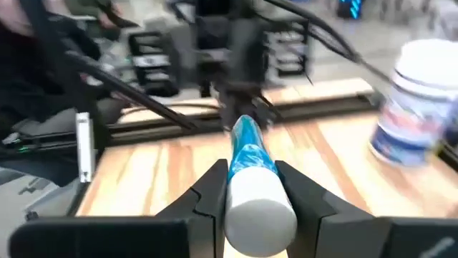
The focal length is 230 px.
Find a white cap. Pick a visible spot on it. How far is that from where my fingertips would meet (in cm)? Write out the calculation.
Where the fingertips would meet: pixel (252, 169), depth ~ 10.9 cm
White cap: pixel (260, 221), depth ~ 6.8 cm
Ahead = object depth - fingertip depth = 6.8 - 10.9 = -4.1 cm
Right of the fingertips ~ -0.2 cm
Down from the fingertips ~ 0.8 cm
Straight-line distance = sqrt(ahead**2 + right**2 + down**2) = sqrt((-4.1)**2 + (-0.2)**2 + 0.8**2) = 4.2 cm
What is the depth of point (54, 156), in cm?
58.1
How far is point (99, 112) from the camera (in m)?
0.531
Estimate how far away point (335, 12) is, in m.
4.299
